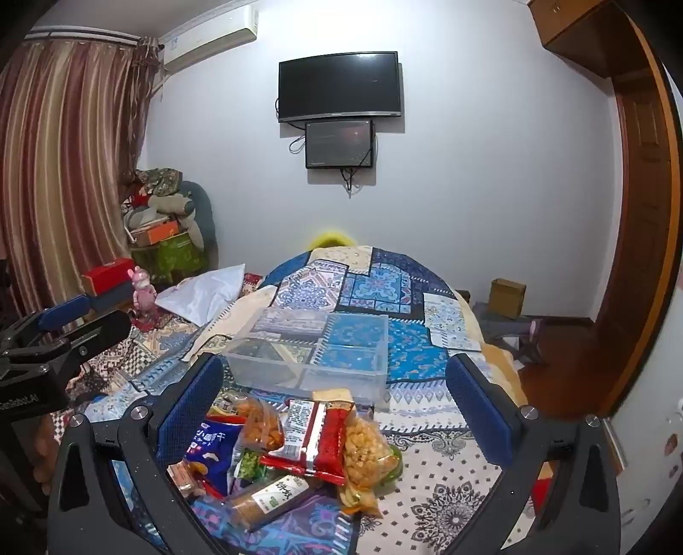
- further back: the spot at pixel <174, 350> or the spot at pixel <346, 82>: the spot at pixel <346, 82>
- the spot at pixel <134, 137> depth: 1447 mm
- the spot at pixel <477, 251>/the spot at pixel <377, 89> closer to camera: the spot at pixel <377, 89>
